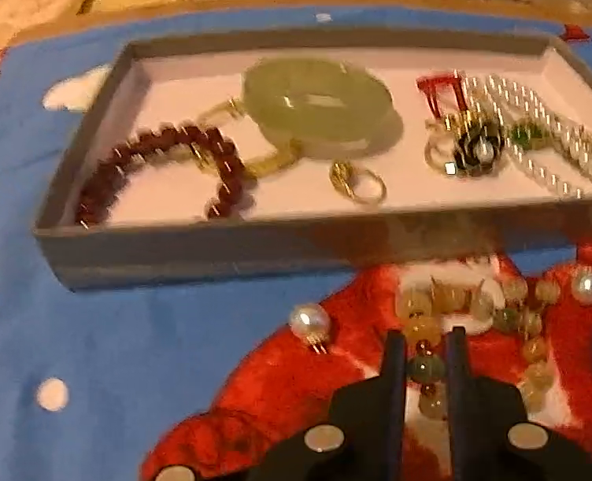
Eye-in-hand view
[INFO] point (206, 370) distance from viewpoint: 0.161 m
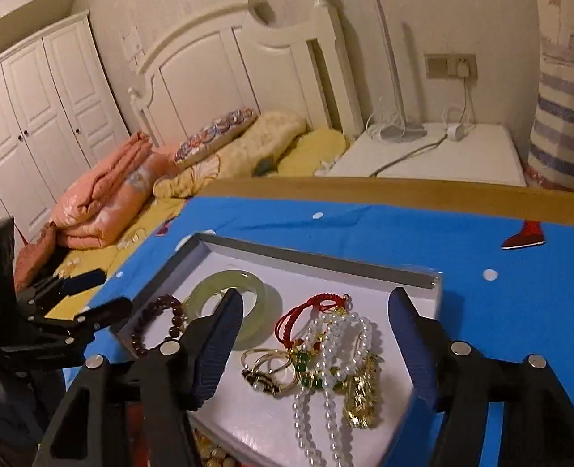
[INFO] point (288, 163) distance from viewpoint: 0.897 m
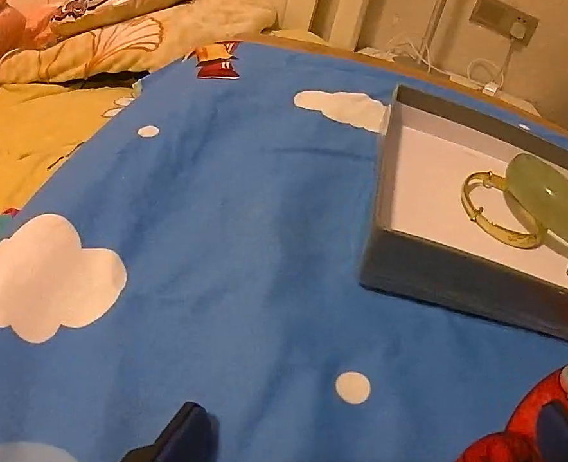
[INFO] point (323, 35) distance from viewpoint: 0.982 m
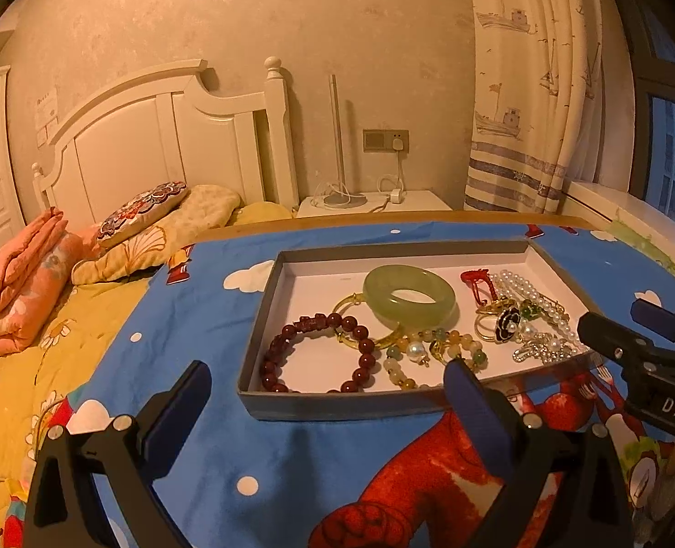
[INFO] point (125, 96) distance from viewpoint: 0.731 m
